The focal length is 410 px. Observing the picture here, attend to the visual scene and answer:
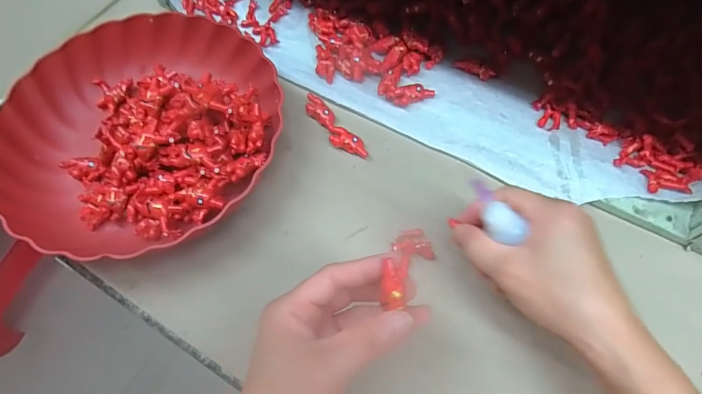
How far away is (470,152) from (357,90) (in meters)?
0.123

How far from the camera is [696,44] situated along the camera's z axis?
36.4cm

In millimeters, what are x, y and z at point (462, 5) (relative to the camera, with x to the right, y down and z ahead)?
(110, -189, 401)

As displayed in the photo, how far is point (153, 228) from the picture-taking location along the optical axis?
1.113ft

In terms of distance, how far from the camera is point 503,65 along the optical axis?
15.40 inches

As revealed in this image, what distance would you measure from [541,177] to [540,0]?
0.183 meters

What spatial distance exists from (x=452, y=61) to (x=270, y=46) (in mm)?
186

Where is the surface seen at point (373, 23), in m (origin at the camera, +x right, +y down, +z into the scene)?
(0.022, -0.171, 0.400)

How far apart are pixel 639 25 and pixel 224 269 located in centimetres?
43.7

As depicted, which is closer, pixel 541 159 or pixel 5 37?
pixel 541 159

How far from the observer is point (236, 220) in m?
0.351

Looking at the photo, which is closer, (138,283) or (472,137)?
(138,283)

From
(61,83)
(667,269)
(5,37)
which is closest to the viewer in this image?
(667,269)

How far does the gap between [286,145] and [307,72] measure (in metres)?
0.081

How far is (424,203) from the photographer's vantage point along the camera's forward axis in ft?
1.162

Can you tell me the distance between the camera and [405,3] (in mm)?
403

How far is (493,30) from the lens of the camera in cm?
40.1

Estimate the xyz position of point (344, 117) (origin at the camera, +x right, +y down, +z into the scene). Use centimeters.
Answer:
(-0.6, -7.7, 39.3)

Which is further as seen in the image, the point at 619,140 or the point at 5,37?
the point at 5,37

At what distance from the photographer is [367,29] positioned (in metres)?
0.396

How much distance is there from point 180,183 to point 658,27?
453 mm

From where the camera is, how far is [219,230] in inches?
13.60

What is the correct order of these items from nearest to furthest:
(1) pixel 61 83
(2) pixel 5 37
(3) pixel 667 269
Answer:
(3) pixel 667 269 < (1) pixel 61 83 < (2) pixel 5 37
